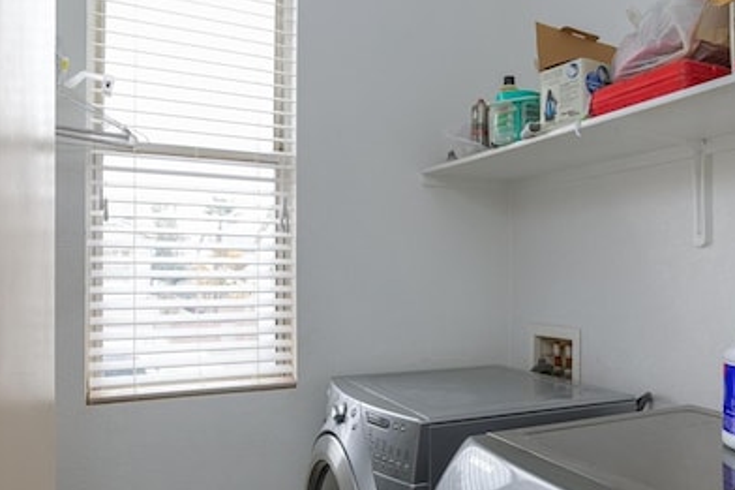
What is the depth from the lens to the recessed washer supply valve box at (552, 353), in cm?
214.1
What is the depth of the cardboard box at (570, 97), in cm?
157.0
